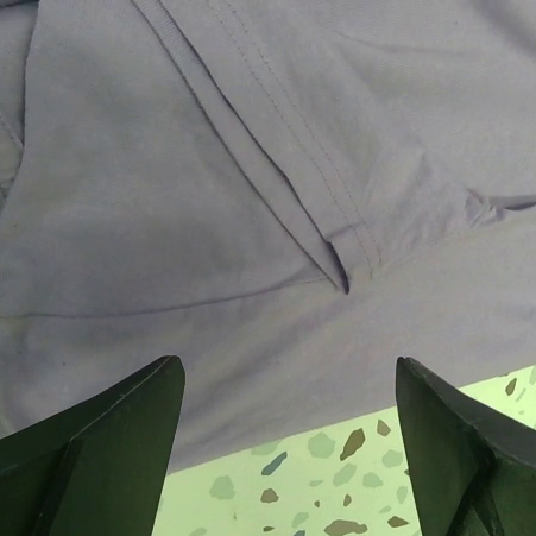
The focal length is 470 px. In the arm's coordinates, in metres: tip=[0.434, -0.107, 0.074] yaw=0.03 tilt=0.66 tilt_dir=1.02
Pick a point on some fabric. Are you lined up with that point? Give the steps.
Fabric: at (288, 195)
Going straight down, the gripper lands at: (237, 305)
Error right in the picture ≈ 0.024 m
Error up in the picture ≈ 0.046 m
Picture right, in the arm's axes = (cos(yaw), sin(yaw)) = (cos(0.03), sin(0.03)) = (1.000, 0.030)
Picture up, in the arm's axes = (-sin(yaw), cos(yaw)) = (-0.030, 1.000)
Move = error right × picture right + error up × picture up = 0.024 × (1.000, 0.030) + 0.046 × (-0.030, 1.000) = (0.023, 0.047) m
New position = tip + move = (0.434, -0.107) + (0.023, 0.047) = (0.457, -0.060) m
Length of the move = √(0.023² + 0.047²) = 0.052 m
Lined up (within 0.02 m)? 0.052 ≥ 0.02, so no
